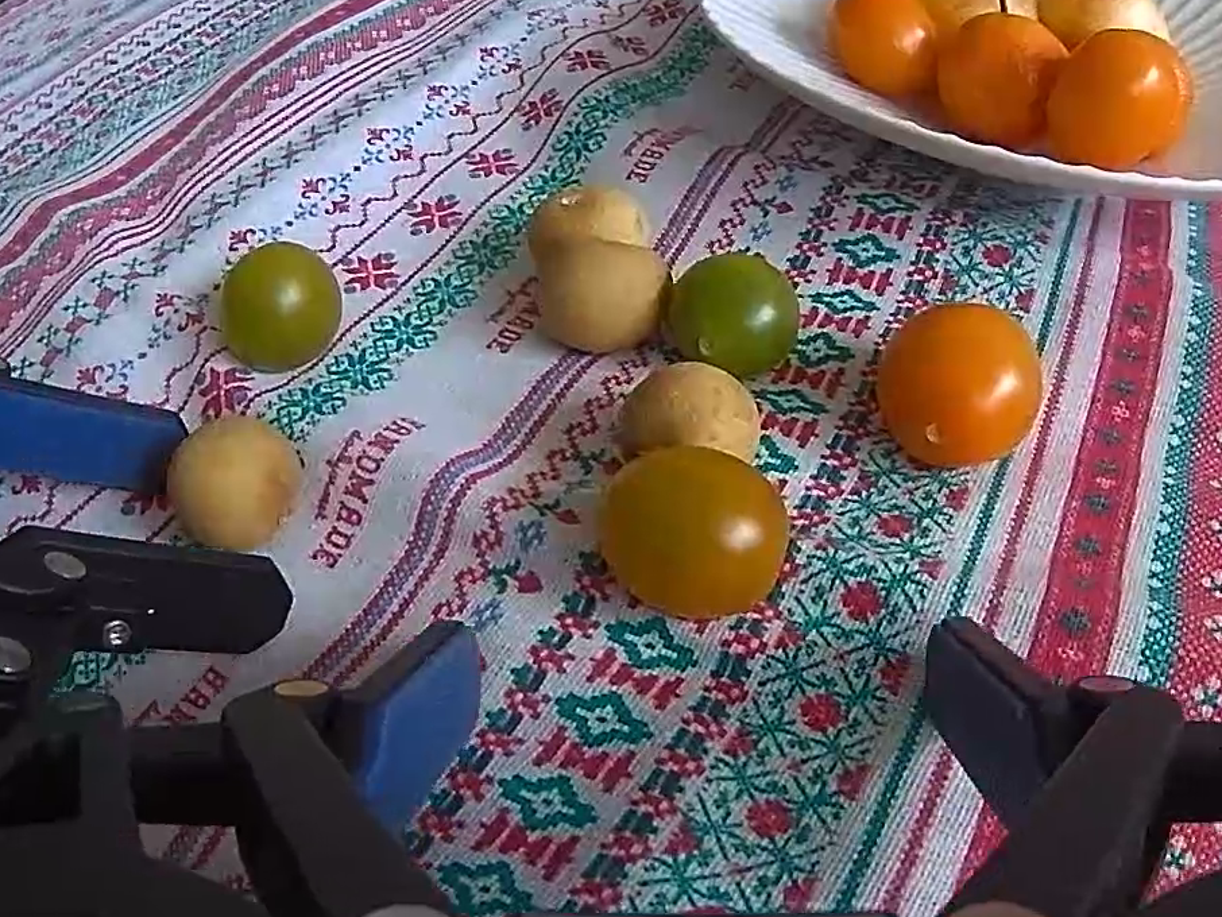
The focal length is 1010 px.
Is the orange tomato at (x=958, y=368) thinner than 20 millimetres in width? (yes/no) no
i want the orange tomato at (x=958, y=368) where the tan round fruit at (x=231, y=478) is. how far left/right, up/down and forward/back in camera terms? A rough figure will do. left by 136 millimetres, down by 20 millimetres, back by 10 millimetres
